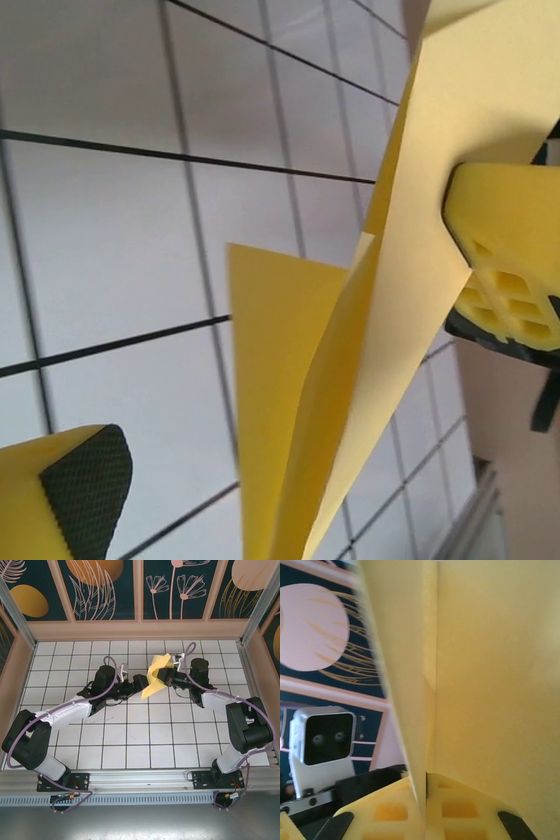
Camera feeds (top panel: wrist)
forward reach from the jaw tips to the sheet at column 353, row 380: 1.2 centimeters.
